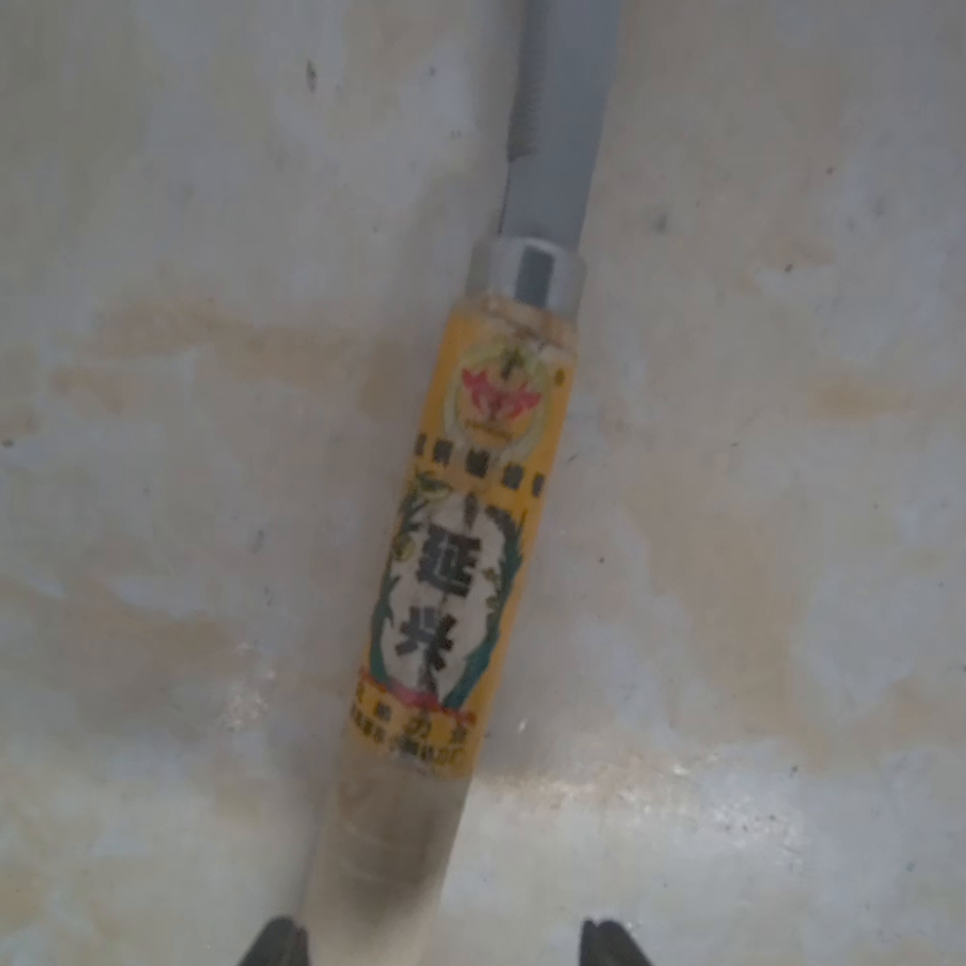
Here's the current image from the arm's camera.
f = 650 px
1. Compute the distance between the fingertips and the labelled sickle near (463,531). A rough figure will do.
0.06 metres
